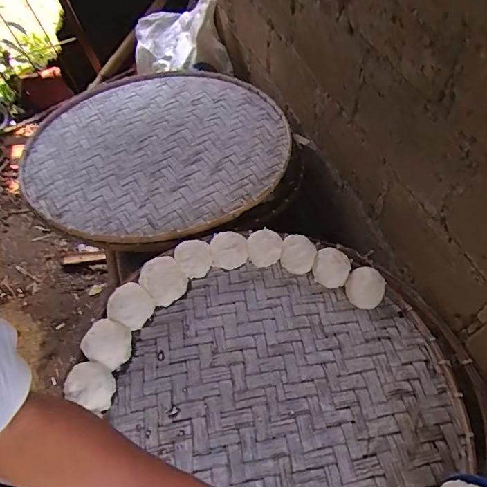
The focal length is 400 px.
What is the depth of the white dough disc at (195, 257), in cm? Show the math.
Edges: (192, 240), (192, 279)
True span ≈ 8.3 cm
Span in pixels = 279 − 240 = 39 px
Depth = focal length × true span ÷ span in pixels = 400 × 8.3 ÷ 39 = 85.1 cm
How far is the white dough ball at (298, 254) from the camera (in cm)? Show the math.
Edges: (298, 234), (298, 274)
True span ≈ 8.9 cm
Span in pixels = 274 − 234 = 40 px
Depth = focal length × true span ÷ span in pixels = 400 × 8.9 ÷ 40 = 89.0 cm
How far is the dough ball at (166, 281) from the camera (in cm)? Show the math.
Edges: (149, 260), (177, 299)
True span ≈ 9.7 cm
Span in pixels = √((177 − 149)² + (299 − 260)²) = 48 px
Depth = focal length × true span ÷ span in pixels = 400 × 9.7 ÷ 48 = 80.8 cm
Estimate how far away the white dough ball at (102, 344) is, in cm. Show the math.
Edges: (85, 334), (130, 357)
True span ≈ 9.5 cm
Span in pixels = √((130 − 85)² + (357 − 334)²) = 51 px
Depth = focal length × true span ÷ span in pixels = 400 × 9.5 ÷ 51 = 74.5 cm
